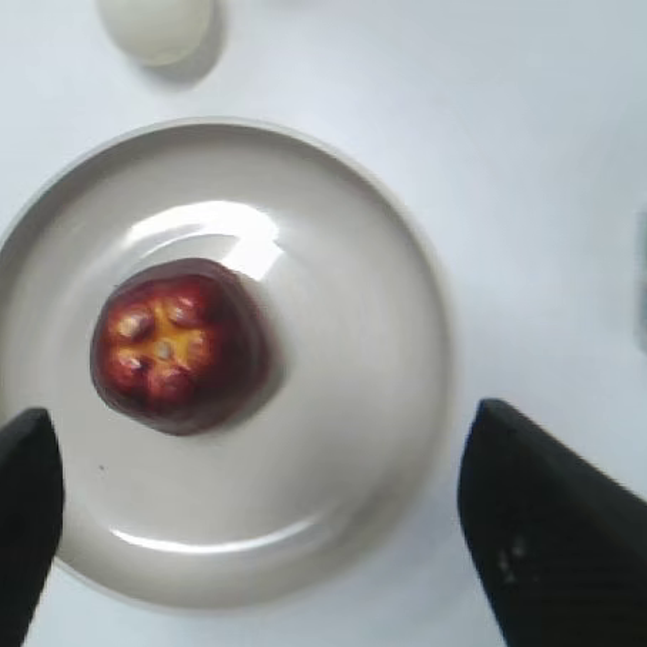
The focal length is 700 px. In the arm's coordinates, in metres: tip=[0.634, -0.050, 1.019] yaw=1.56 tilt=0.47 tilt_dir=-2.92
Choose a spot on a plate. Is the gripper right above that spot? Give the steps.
Plate: at (247, 512)
Where the gripper would land: (304, 387)
Gap right in the picture ≈ -0.025 m
Gap up in the picture ≈ -0.054 m
Picture right, in the arm's axes = (cos(yaw), sin(yaw)) = (cos(1.56), sin(1.56)) = (0.011, 1.000)
Picture up, in the arm's axes = (-sin(yaw), cos(yaw)) = (-1.000, 0.011)
Move = gap right * picture right + gap up * picture up = -0.025 * (0.011, 1.000) + (-0.054) * (-1.000, 0.011) = (0.054, -0.026) m
New position = tip + move = (0.634, -0.050) + (0.054, -0.026) = (0.688, -0.076) m
Length of the move = sqrt(0.054^2 + (-0.026)^2) = 0.060 m
Lined up (within 0.02 m)? 0.060 >= 0.02, so no
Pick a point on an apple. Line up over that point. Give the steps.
Apple: at (180, 355)
Where the gripper would land: (304, 387)
Gap right in the picture ≈ -0.047 m
Gap up in the picture ≈ 0.015 m
Picture right, in the arm's axes = (cos(yaw), sin(yaw)) = (cos(1.56), sin(1.56)) = (0.011, 1.000)
Picture up, in the arm's axes = (-sin(yaw), cos(yaw)) = (-1.000, 0.011)
Move = gap right * picture right + gap up * picture up = -0.047 * (0.011, 1.000) + 0.015 * (-1.000, 0.011) = (-0.016, -0.047) m
New position = tip + move = (0.634, -0.050) + (-0.016, -0.047) = (0.618, -0.097) m
Length of the move = sqrt((-0.016)^2 + (-0.047)^2) = 0.050 m
Lined up already (within 0.02 m)? 0.050 >= 0.02, so no
